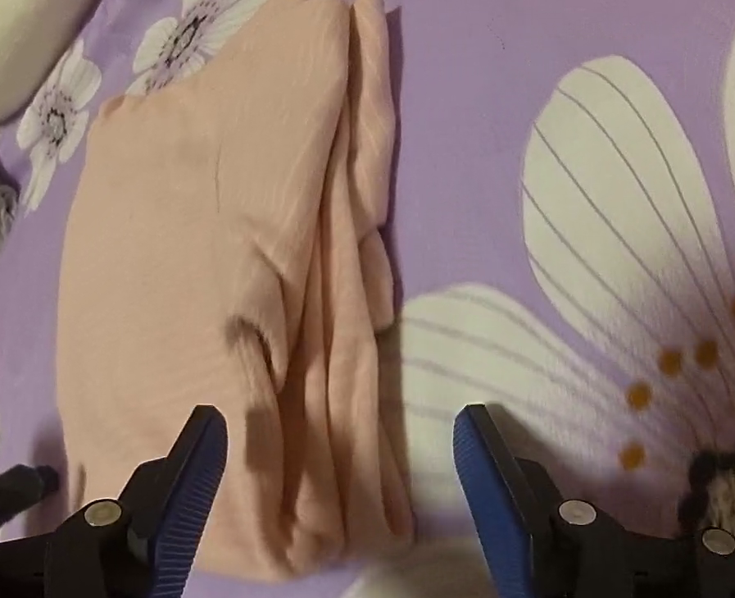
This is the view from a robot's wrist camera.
The depth of the surface at column 431, row 566 is 11.5 centimetres.
The camera sees the surface at column 74, row 490 at a depth of 21.0 centimetres.
From the lens, the surface at column 202, row 142 is about 20.9 centimetres away.
The estimated depth of the surface at column 394, row 15 from the camera is 20.1 centimetres.
